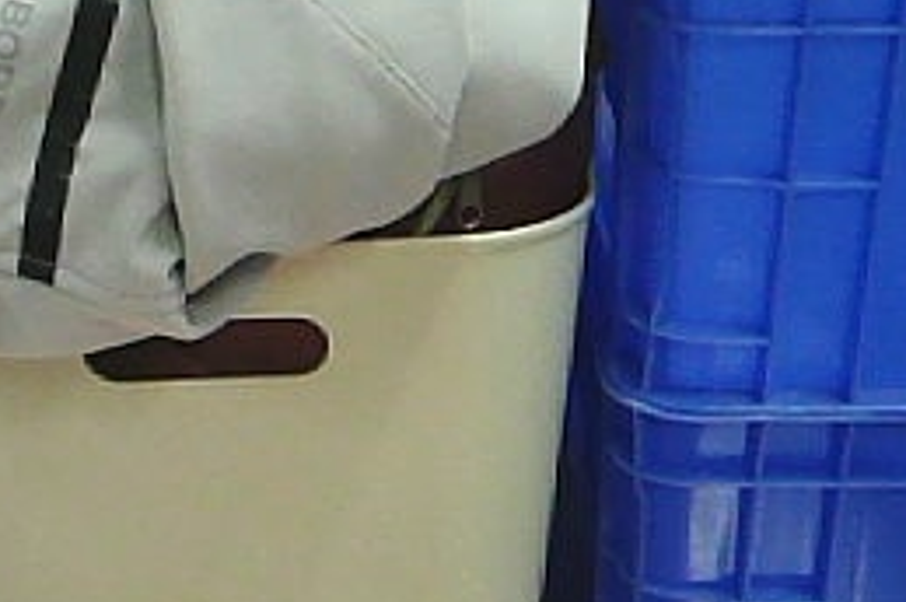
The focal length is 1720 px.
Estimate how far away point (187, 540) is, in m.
0.58
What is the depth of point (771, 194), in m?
0.54
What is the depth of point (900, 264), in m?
0.56
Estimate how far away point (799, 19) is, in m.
0.52
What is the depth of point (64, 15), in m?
0.41
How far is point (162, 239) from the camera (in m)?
0.43
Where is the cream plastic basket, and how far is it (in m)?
(358, 554), 0.586 m
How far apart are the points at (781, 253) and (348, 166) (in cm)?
17.2
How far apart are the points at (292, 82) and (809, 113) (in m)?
0.19
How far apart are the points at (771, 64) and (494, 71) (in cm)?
11.1
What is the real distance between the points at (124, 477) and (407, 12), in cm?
19.8
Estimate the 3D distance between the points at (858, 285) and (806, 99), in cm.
6.6
